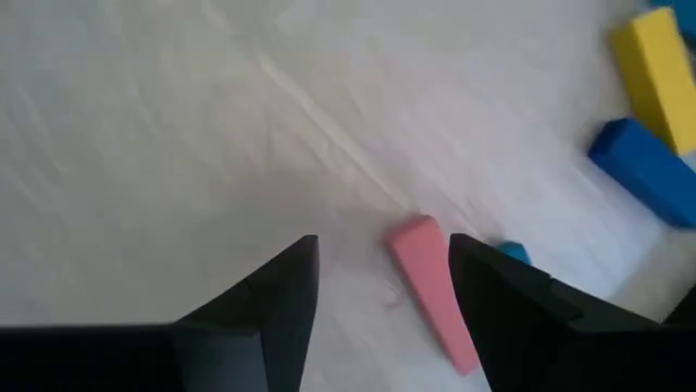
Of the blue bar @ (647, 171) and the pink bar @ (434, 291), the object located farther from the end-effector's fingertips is the blue bar.
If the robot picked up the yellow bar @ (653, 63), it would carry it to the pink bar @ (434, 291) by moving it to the left in the frame.
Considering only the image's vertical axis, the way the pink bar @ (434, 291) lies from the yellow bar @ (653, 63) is down.
